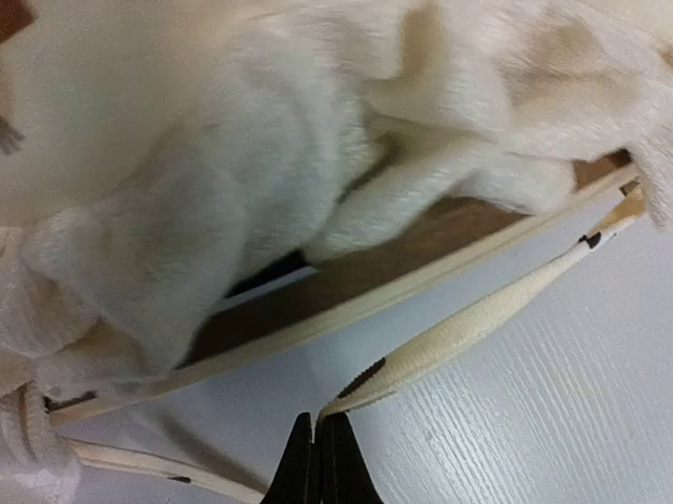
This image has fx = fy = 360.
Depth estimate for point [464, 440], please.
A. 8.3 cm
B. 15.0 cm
B.
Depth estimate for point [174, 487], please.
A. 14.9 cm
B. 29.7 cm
A.
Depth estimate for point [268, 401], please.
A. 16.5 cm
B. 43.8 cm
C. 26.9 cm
A.
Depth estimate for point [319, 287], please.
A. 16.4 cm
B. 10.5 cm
A.
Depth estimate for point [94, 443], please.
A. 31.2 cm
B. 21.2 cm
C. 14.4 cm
C.
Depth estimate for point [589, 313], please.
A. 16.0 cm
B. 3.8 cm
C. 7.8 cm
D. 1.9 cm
A.
